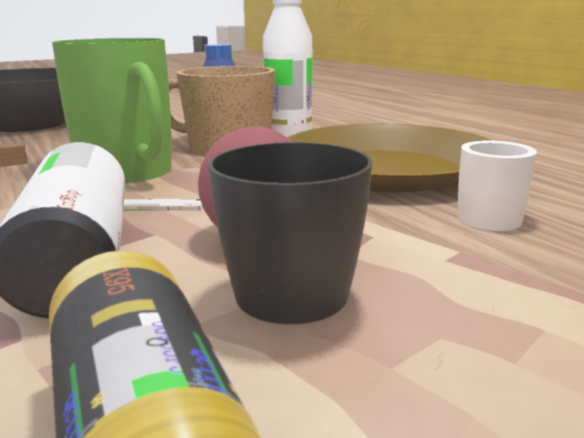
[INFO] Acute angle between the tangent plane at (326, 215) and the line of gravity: 5°
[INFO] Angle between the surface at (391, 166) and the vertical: 90°
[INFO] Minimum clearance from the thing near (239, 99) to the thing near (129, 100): 0.026 m
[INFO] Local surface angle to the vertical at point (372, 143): 56°
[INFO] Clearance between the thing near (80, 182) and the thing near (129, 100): 0.054 m
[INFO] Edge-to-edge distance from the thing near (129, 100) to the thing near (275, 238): 0.152 m
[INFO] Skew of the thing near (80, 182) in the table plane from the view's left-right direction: 75°
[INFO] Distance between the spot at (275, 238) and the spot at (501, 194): 0.174 m
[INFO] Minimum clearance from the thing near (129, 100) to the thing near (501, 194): 0.211 m
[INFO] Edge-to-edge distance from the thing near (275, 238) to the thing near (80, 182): 0.046 m
